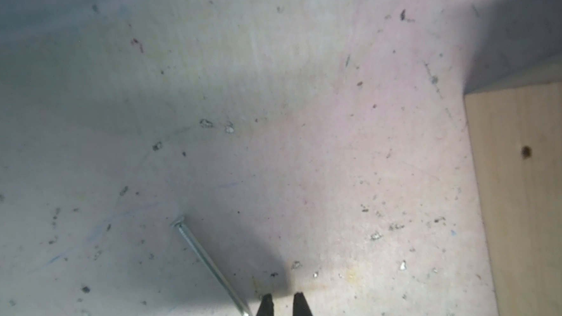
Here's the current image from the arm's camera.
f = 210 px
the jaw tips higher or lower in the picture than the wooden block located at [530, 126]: lower
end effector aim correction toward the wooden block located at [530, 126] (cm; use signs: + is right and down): [+7.8, -7.1]
